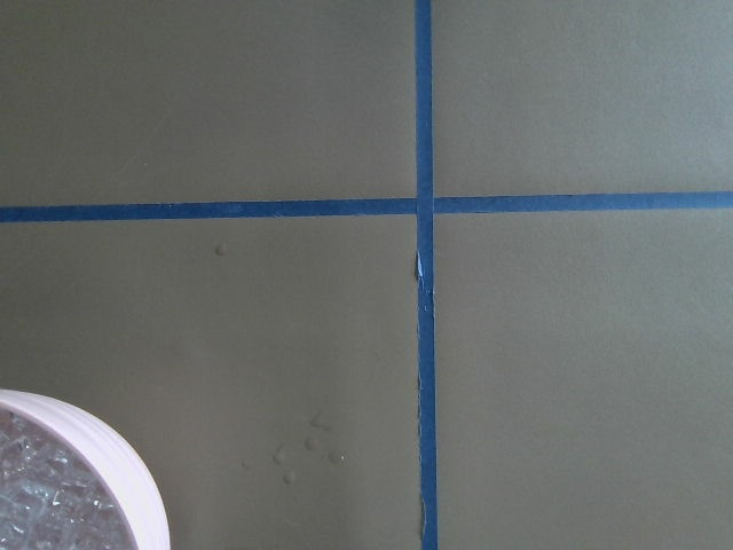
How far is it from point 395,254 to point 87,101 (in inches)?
8.74

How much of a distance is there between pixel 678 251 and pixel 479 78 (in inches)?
6.44

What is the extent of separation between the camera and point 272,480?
334 millimetres

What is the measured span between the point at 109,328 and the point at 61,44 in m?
0.187

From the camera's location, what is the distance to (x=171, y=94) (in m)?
0.339

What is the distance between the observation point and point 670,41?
1.076 feet

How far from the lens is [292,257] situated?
1.099 ft

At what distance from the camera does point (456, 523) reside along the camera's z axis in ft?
1.083

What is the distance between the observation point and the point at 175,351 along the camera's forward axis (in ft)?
1.106

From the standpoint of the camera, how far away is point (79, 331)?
0.340m

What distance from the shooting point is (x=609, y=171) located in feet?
1.078

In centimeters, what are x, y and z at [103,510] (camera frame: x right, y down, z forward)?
(-14.8, 13.3, 29.5)

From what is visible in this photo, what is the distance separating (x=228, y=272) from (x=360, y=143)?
0.382 feet

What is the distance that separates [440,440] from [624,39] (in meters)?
0.275

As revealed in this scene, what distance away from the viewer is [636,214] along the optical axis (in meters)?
0.328

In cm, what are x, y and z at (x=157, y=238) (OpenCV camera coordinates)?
(-13.4, -2.2, 33.9)

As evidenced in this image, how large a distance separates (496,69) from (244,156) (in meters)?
0.168

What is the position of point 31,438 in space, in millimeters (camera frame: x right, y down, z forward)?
(-192, 94, 301)
